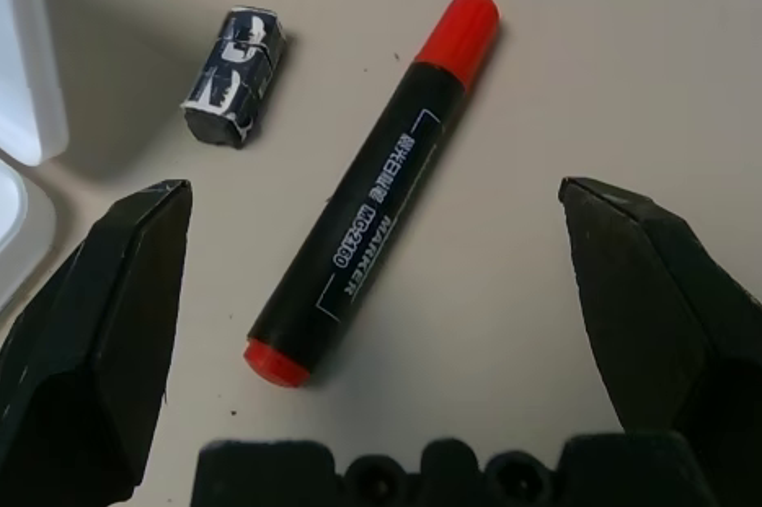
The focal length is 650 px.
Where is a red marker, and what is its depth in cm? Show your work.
Location: (369, 189)
Edge pixels: (348, 171), (408, 207)
Apparent size = sqrt((408 - 348)^2 + (207 - 171)^2) = 70 px
True size ≈ 1.9 cm
Depth = focal length * true size / apparent size = 650 * 1.9 / 70 = 17.6 cm
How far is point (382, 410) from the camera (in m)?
0.156
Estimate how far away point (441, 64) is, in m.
0.181
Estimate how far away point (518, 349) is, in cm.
15.8
